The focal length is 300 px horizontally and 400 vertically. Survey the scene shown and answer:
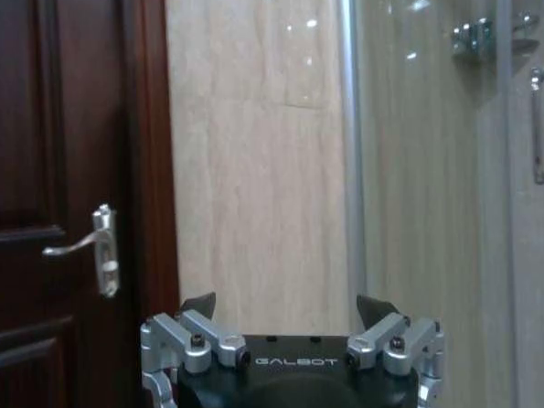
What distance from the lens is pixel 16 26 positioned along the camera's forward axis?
2.062ft

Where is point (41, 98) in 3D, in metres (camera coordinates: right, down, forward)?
(-0.495, -0.170, 0.644)

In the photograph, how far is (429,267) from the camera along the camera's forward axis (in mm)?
769

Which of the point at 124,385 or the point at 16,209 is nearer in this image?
the point at 16,209

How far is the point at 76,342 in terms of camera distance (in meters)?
0.666

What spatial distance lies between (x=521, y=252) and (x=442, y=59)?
1.279ft

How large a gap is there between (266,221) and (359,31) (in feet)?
1.707

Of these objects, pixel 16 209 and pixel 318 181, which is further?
pixel 318 181

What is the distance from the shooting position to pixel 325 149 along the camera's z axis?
0.902 metres

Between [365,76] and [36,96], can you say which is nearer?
[36,96]

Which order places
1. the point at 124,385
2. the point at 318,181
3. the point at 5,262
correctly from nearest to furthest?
the point at 5,262, the point at 124,385, the point at 318,181

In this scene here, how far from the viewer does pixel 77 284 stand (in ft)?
2.191

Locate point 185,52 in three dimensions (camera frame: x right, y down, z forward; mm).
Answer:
(-207, -272, 716)

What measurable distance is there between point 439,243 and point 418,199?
97 millimetres

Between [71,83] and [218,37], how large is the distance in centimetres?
34.6

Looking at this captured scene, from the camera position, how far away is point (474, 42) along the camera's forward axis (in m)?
0.680

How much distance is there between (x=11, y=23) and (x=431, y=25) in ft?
3.124

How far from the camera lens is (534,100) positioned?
22.28 inches

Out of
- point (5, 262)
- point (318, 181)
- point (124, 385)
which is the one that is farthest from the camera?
point (318, 181)

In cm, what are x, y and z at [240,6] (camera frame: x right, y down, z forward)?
(-8.4, -39.0, 79.0)

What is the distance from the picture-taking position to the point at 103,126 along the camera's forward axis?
693 mm

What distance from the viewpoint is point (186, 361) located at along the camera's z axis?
143mm

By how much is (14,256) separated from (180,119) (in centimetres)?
40.2
